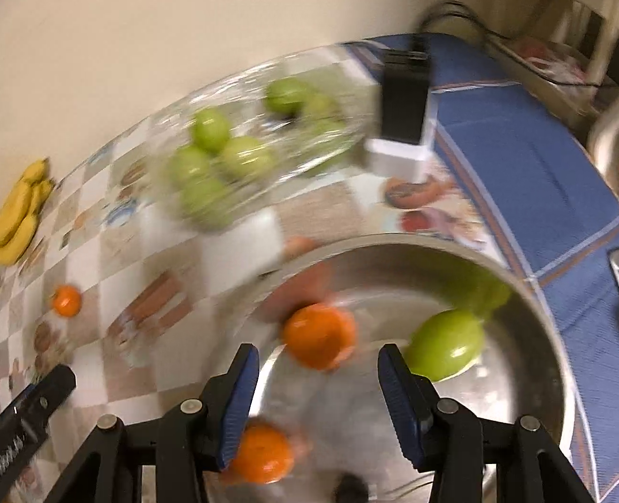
Give the depth of the point at (486, 248) relative to the camera. Answer in a sentence. -> From the viewpoint of this photo, the point at (486, 248) is 189 millimetres away.
For my depth test, please say which of the point at (426, 92) and the point at (155, 394) is the farther object. Answer in a sentence. -> As for the point at (426, 92) and the point at (155, 394), the farther away is the point at (155, 394).
In three-dimensional space, how far apart are the point at (396, 305) and the point at (426, 92)? Answer in a sentence. -> Measured point to point, the point at (396, 305) and the point at (426, 92) are 142 millimetres apart.
